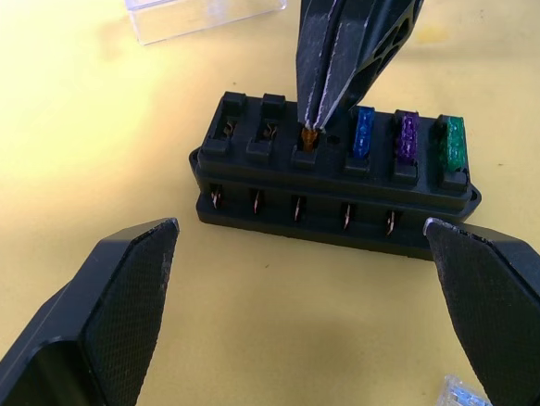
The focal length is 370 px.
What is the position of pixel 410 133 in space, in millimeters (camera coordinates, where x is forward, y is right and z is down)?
(121, 47, -23)

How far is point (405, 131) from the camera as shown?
121 millimetres

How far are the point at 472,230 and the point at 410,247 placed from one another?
45 millimetres

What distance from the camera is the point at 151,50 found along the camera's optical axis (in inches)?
7.95

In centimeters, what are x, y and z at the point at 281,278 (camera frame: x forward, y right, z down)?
(13.0, 0.4, 2.7)

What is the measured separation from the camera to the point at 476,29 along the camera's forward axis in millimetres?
202

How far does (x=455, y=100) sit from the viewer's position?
17.2 centimetres

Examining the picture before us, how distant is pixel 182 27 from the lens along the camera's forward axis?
0.21 meters

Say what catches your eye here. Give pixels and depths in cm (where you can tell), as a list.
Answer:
- fuse box (331, 179): 11.9 cm
- amber fuse (310, 137): 12.1 cm
- clear cover (202, 3)

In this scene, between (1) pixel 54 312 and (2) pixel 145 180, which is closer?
(1) pixel 54 312

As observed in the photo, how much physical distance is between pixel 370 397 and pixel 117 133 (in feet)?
0.49

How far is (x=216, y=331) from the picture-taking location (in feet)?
0.39

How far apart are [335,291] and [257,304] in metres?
0.03

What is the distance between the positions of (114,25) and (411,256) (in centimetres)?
20.9

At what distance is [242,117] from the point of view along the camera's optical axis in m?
0.13

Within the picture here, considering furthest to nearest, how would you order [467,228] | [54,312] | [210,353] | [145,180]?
[145,180] > [210,353] > [467,228] > [54,312]

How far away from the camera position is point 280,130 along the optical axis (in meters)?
0.13

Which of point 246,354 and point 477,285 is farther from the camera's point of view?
point 246,354
